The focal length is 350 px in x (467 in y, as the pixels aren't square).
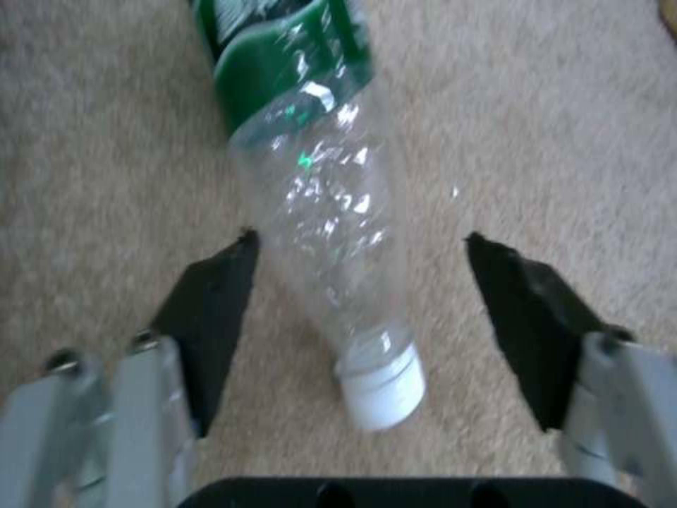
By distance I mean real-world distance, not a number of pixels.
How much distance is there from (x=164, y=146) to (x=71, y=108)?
0.115 feet

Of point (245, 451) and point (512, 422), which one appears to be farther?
point (512, 422)

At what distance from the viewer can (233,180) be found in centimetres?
15.0

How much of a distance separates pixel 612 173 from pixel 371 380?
8.05 inches

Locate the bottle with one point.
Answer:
(318, 198)

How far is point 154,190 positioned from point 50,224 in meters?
0.04

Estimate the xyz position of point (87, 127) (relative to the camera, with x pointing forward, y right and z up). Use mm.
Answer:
(135, -100, 38)

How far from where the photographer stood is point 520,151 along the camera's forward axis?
0.20 m

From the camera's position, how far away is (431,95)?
0.19m

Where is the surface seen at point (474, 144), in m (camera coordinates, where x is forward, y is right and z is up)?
(0.194, 0.077, 0.047)

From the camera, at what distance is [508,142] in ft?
0.66

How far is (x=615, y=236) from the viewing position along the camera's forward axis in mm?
218

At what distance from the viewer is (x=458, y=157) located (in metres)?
0.19

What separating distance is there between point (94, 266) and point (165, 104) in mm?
57

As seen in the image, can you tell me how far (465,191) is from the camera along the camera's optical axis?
0.19 m

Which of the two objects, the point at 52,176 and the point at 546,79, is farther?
the point at 546,79

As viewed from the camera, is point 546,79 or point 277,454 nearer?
point 277,454

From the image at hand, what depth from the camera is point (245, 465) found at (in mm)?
136
